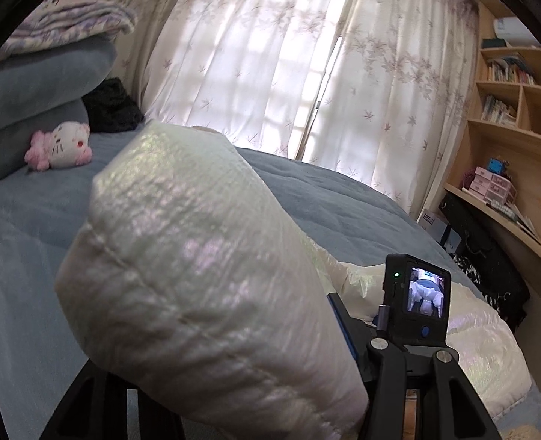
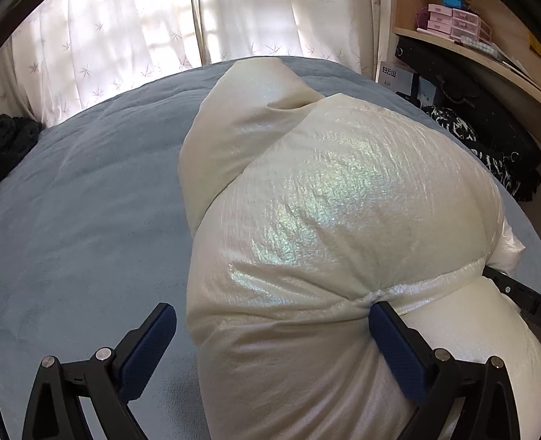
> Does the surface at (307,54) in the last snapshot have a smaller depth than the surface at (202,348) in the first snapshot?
Nope.
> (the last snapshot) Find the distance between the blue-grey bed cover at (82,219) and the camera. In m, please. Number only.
0.277
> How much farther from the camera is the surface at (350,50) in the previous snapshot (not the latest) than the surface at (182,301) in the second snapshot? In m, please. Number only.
0.819
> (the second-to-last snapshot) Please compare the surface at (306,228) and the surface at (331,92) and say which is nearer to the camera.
surface at (306,228)
